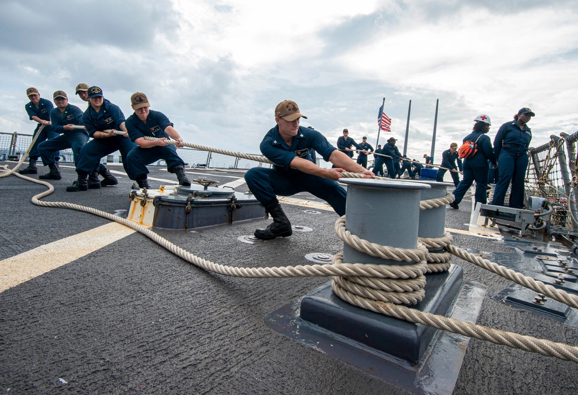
Prompt: Distance between the metal deck fitting at (505, 214) and the black combat boot at (275, 226) please
Use a full sentence.
Response: The segment joining the metal deck fitting at (505, 214) and the black combat boot at (275, 226) has a length of 3.18 metres.

Prompt: Distance between the spot at pixel (391, 236) and the sailor wearing tan cap at (297, 169) please
Use a full sentence.
Response: The segment joining the spot at pixel (391, 236) and the sailor wearing tan cap at (297, 169) has a length of 1.80 metres.

Prompt: Distance between the spot at pixel (346, 310) and the spot at pixel (347, 327) please
Use a full sentence.
Response: The segment joining the spot at pixel (346, 310) and the spot at pixel (347, 327) has a length of 0.08 metres.

Prompt: What's the distance from my viewpoint to the spot at pixel (346, 310)? Use a full sentence.
Response: The spot at pixel (346, 310) lies at roughly 2.01 metres from the camera.

Prompt: The sailor wearing tan cap at (297, 169) is how far from the camera? Use a full sentence.
Response: The picture puts the sailor wearing tan cap at (297, 169) at a depth of 3.68 metres.

Prompt: Quick one: depth of the black combat boot at (275, 226)? Use a full sentence.
Response: The distance from the camera to the black combat boot at (275, 226) is 3.55 metres.

Prompt: What's the camera depth reading for the metal deck fitting at (505, 214)? Use a full sentence.
Response: Relative to the camera, the metal deck fitting at (505, 214) sits at a depth of 4.89 metres.

